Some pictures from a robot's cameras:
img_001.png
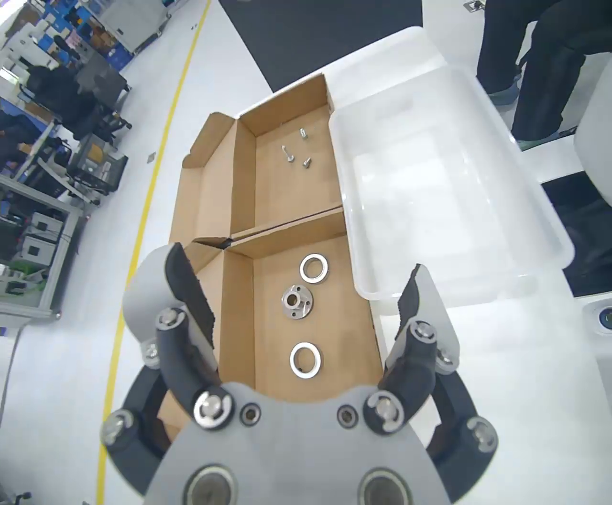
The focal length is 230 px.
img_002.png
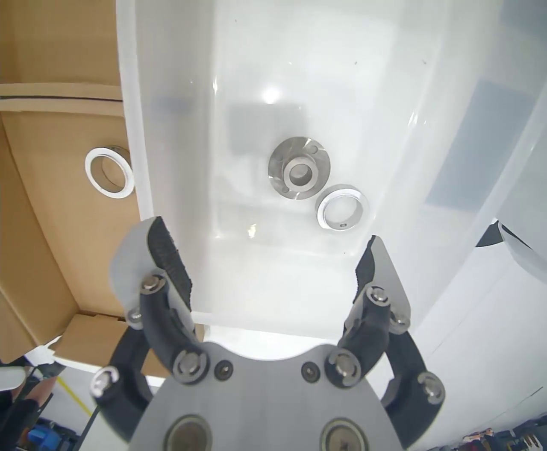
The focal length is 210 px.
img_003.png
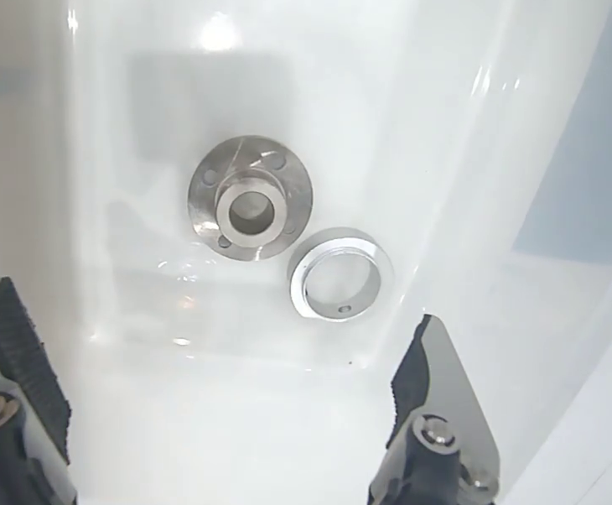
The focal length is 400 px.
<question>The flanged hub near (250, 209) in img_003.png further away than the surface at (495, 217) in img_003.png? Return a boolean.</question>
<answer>false</answer>
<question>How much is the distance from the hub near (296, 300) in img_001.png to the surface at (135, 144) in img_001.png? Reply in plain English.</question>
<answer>Somewhere around 3.33 m.</answer>
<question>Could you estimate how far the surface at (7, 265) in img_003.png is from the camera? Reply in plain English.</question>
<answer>0.13 m or so.</answer>
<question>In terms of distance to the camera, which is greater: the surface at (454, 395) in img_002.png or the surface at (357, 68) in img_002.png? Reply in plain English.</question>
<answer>The surface at (454, 395) in img_002.png is more distant.</answer>
